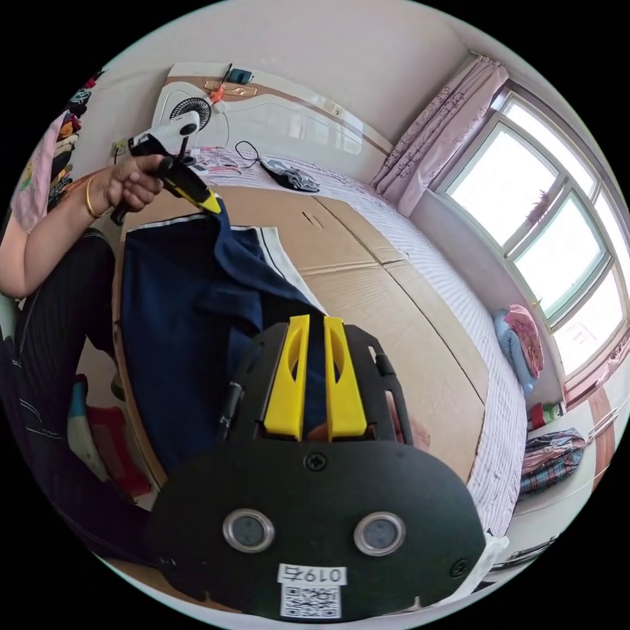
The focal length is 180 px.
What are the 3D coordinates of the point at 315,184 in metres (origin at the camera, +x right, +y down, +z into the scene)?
(0.017, -0.914, 1.078)

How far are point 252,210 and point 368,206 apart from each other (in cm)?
133.1

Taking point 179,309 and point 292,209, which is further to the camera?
point 292,209

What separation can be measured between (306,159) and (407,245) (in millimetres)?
1343

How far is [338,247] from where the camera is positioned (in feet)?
2.425

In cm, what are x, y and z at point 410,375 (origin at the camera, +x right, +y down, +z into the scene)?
(29.0, 16.8, 49.0)

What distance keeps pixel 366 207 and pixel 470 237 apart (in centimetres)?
159.4

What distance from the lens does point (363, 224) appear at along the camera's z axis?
42.45 inches

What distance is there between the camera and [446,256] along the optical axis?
205.9 centimetres

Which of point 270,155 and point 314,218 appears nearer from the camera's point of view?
point 314,218

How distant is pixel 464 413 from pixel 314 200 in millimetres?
1303

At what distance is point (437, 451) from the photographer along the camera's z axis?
0.368 meters

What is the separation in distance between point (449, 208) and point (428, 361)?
2460 mm

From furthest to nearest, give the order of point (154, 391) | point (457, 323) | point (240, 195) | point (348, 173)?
point (348, 173), point (457, 323), point (240, 195), point (154, 391)

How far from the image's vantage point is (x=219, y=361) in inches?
11.45

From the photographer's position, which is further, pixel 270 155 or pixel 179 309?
pixel 270 155

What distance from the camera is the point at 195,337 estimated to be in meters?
0.294

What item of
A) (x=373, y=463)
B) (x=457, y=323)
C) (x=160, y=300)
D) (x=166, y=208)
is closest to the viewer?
(x=373, y=463)

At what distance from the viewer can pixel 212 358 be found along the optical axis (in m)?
0.288

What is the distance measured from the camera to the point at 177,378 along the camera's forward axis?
0.245m

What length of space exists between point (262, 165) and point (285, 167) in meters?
0.184

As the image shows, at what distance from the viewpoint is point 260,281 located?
398mm

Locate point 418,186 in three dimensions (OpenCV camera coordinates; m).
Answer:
(1.385, -1.732, 1.829)
